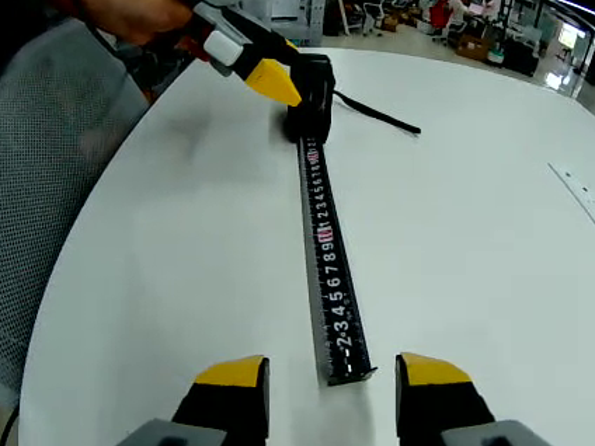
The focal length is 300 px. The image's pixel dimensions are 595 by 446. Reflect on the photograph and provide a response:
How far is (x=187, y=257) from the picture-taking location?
0.212 meters

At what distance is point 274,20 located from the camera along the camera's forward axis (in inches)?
39.93

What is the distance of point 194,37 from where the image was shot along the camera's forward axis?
0.745 feet

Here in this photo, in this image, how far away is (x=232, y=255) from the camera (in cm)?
21.3

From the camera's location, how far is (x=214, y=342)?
16.8 centimetres

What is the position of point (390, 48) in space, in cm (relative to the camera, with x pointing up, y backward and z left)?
(224.7, -318.6, -111.7)

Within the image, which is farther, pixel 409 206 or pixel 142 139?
pixel 142 139

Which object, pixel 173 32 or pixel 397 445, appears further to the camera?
pixel 173 32

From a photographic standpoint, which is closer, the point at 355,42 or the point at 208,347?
the point at 208,347

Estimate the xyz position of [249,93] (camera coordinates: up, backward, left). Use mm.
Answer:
(192, -411, 77)

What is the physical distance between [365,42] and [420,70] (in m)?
3.501

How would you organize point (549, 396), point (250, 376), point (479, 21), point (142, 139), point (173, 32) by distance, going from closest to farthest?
point (250, 376) < point (549, 396) < point (173, 32) < point (142, 139) < point (479, 21)

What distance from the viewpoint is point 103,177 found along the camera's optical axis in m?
0.280

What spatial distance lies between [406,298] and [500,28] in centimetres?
501.8

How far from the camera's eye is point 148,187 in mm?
266

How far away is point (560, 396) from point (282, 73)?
1.121ft

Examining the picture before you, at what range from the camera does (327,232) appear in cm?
21.4

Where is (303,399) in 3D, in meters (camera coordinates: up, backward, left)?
(-0.098, -0.145, 0.000)

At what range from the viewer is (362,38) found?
350.4 cm

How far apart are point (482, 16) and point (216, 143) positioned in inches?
207.80

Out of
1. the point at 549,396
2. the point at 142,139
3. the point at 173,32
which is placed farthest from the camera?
the point at 142,139

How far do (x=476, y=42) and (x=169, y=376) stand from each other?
4893mm

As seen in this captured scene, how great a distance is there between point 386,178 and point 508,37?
16.210 feet
